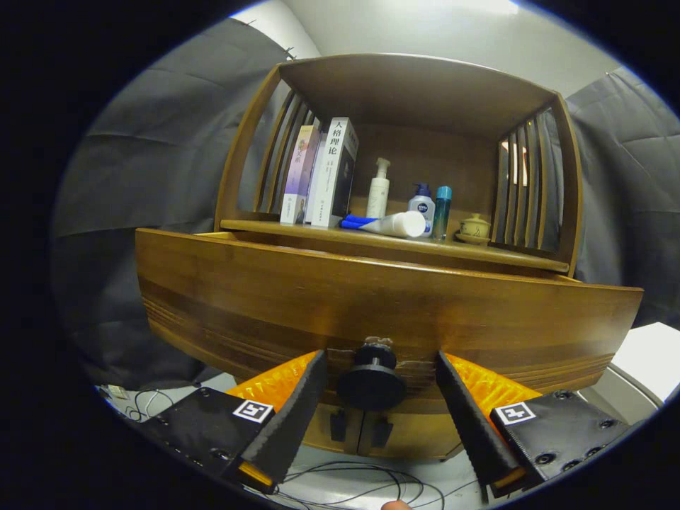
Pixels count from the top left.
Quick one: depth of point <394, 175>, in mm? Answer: Maybe 591 mm.
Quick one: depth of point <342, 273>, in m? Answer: Around 0.132 m.
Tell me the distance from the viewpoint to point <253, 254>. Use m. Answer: That's 0.146 m.
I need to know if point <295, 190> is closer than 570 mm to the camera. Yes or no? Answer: yes
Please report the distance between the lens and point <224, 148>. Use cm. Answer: About 79.6 cm.
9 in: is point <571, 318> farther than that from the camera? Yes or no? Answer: no
